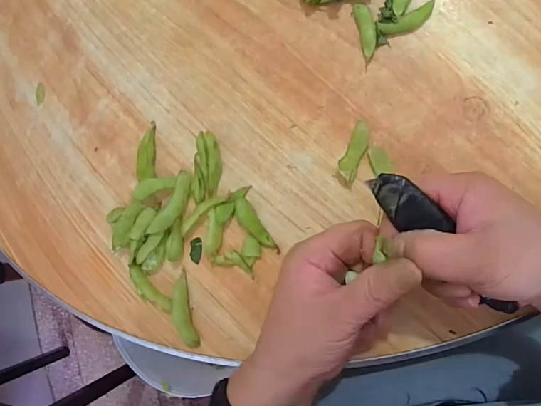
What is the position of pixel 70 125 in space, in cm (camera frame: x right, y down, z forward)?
(-18.9, -6.7, 37.2)

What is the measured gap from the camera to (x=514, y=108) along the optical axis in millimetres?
273

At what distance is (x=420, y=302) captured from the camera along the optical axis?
0.952 ft

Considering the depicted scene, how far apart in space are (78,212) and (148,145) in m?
0.097

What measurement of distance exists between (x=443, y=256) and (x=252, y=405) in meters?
0.149

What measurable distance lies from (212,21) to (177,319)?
235 mm

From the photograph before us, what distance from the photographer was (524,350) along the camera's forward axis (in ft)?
0.976

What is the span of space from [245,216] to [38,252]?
0.223 meters

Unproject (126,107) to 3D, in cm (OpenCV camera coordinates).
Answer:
(-12.6, -7.8, 35.3)

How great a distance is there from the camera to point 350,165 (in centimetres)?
29.9

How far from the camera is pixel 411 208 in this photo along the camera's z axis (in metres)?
0.224

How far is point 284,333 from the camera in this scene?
9.44 inches

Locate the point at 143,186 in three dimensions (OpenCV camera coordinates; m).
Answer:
(-0.100, -0.012, 0.330)

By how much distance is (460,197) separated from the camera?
0.212 metres

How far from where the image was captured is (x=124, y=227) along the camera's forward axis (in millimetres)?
335

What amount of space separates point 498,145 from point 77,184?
0.348 m

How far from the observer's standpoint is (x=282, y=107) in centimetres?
31.7
